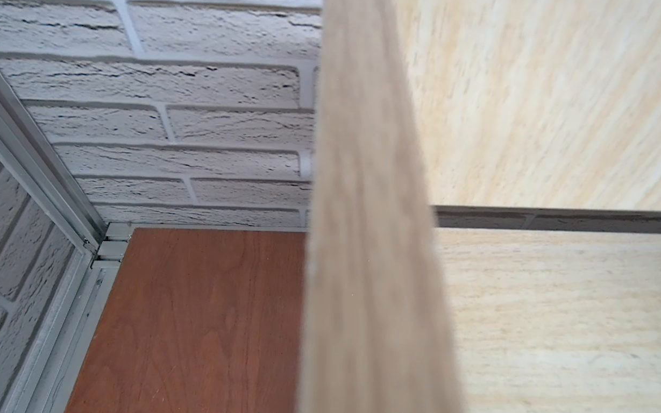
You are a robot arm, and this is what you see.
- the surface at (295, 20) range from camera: 12.6 in
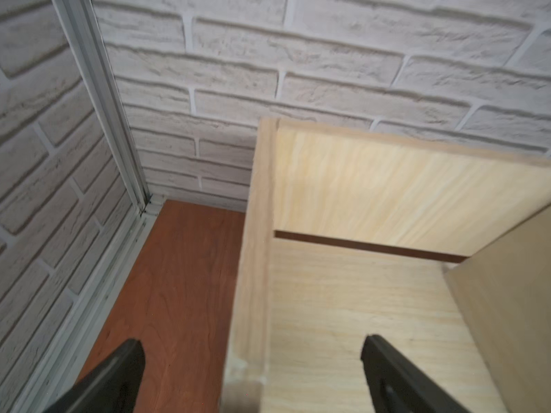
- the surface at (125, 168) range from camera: 19.1 in
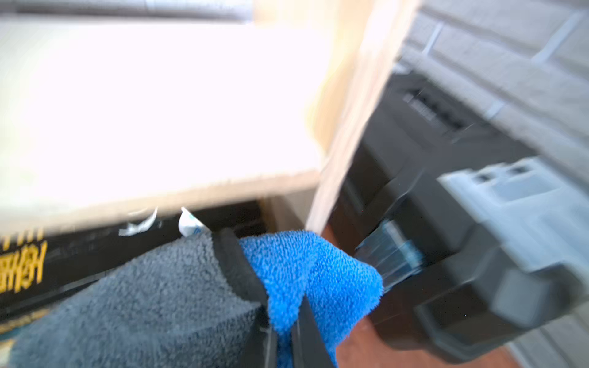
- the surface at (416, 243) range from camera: 7.1 in
